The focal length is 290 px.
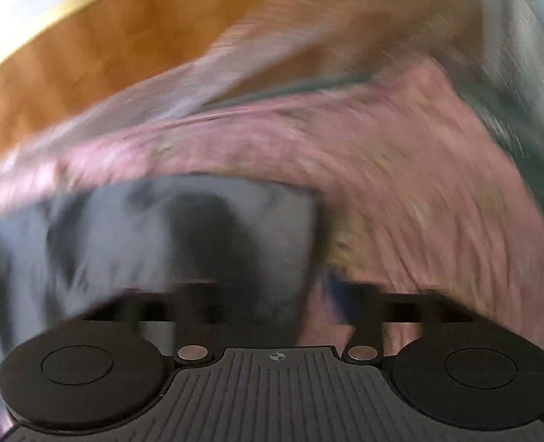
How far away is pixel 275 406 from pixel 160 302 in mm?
52

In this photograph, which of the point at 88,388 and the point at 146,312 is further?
the point at 146,312

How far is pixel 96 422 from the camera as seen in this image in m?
0.036

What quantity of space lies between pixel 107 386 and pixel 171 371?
1.5cm

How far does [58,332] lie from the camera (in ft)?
0.190

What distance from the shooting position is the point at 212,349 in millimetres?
62

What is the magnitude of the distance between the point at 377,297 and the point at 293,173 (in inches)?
8.73

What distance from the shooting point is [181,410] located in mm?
43

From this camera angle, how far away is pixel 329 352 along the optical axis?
0.195 ft

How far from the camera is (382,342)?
63mm

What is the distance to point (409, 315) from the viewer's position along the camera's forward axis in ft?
0.257

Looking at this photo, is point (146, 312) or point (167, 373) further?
point (146, 312)

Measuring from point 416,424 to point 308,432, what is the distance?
0.066ft

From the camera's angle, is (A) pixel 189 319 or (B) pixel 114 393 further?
(A) pixel 189 319

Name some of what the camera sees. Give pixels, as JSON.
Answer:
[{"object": "sheet", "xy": [409, 192]}, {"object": "garment", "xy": [159, 238]}]

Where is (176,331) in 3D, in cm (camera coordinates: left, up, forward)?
(2.5, -2.9, 6.8)

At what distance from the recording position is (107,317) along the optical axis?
74 mm

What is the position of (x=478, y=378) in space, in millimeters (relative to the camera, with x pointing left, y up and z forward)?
(-45, -35, 44)
